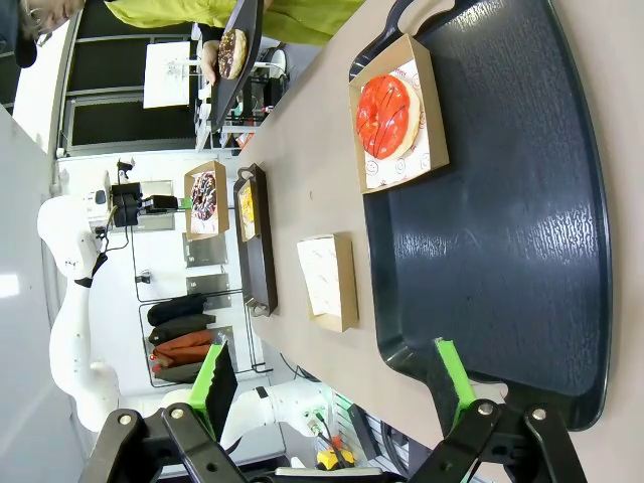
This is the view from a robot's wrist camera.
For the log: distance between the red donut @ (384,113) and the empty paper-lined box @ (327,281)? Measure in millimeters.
It's about 288 millimeters.
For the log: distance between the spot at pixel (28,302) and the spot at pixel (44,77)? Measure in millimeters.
It's about 2648 millimeters.
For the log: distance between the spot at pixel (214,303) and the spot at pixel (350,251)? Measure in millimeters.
It's about 3866 millimeters.
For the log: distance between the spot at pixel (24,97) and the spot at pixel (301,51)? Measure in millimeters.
It's about 3341 millimeters.
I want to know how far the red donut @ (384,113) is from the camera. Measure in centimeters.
About 36.3 centimeters.
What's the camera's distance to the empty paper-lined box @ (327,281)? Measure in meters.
It's 0.569 meters away.
